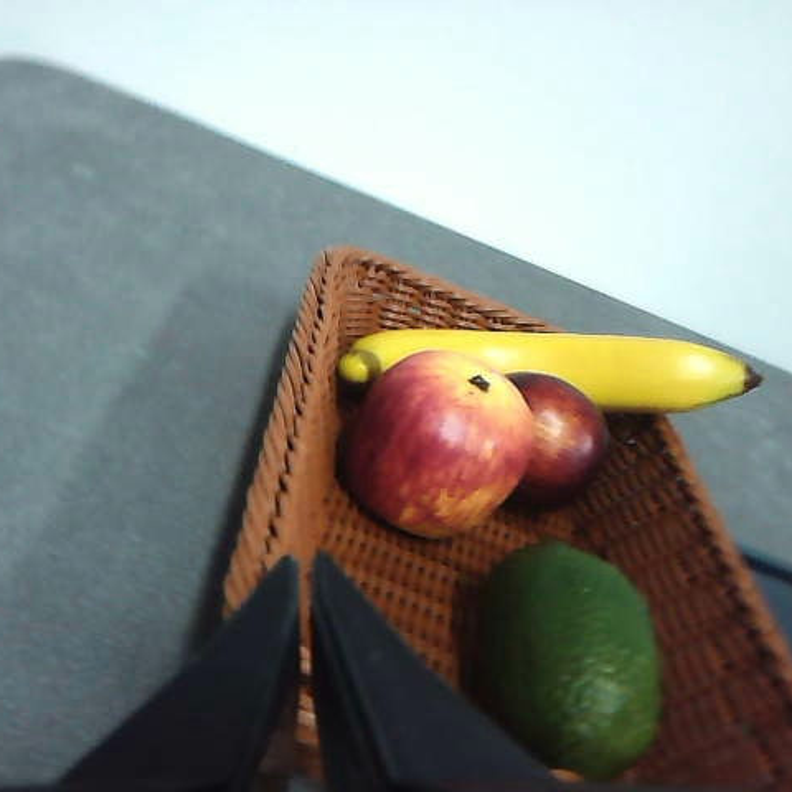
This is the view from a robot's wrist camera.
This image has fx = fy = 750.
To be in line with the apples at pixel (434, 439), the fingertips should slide 1.8 inches right.
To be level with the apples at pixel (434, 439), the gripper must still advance 5.8 inches.
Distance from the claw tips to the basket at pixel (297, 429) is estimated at 5.1 inches.
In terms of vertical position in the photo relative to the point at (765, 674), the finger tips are further up.
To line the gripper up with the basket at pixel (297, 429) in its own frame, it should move 0.1 inches left and 1.1 inches down.
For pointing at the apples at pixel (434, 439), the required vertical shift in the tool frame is down.
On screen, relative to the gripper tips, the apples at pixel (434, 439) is higher.
